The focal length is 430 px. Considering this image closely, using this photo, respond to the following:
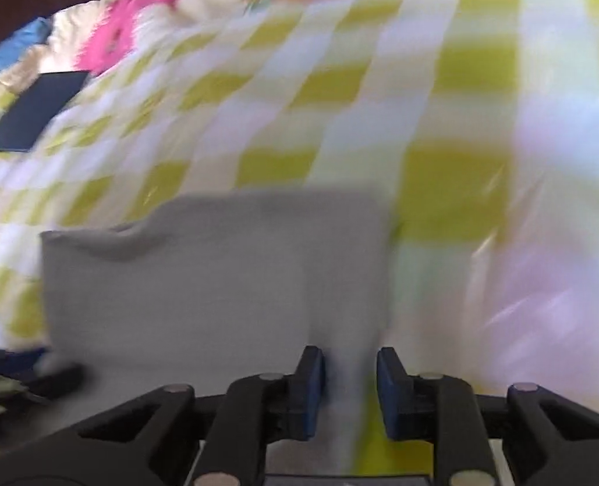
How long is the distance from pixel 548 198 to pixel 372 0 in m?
0.310

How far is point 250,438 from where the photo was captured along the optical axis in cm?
6.9

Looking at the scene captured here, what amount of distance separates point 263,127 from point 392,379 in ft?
0.764

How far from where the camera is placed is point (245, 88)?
0.352m

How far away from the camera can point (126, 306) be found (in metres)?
0.203

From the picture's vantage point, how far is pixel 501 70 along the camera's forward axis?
241 millimetres

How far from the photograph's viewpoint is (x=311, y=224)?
0.203 m

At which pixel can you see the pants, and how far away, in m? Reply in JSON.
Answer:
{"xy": [211, 271], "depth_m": 0.191}

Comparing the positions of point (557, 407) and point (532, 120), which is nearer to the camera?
point (557, 407)

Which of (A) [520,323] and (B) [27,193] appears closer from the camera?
(A) [520,323]

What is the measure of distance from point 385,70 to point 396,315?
0.644 ft

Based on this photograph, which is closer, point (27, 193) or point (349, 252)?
point (349, 252)

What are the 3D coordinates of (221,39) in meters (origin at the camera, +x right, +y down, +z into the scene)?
(-0.094, -0.234, 0.458)

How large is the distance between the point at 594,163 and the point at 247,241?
175 mm

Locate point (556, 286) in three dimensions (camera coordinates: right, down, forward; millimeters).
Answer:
(105, 18, 155)

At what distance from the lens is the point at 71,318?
22.9 cm

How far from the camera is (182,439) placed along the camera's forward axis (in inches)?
3.01

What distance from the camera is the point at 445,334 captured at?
16.8cm
